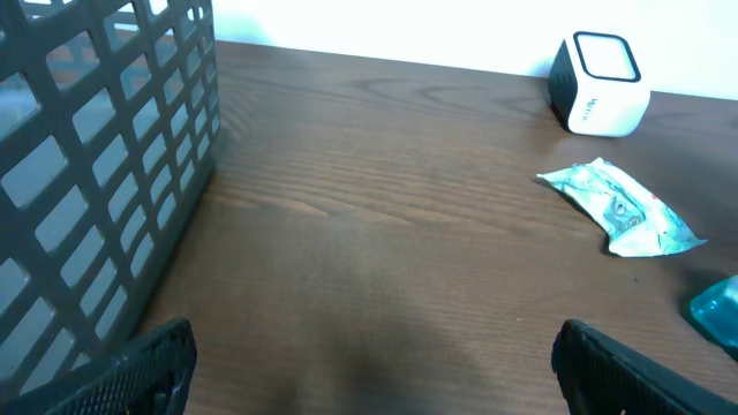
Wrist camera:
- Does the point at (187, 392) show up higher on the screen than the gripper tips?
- Nope.
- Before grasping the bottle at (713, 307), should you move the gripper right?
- Yep.
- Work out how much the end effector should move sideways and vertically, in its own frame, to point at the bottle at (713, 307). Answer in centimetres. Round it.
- The gripper should go 24 cm to the right and 10 cm down.
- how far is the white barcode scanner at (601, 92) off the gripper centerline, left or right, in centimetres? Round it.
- About 26 cm to the right, I think.
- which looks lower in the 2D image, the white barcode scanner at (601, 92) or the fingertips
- The fingertips are lower in the 2D image.
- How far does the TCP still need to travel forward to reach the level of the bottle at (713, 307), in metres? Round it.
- 0.13 m along the approach axis.
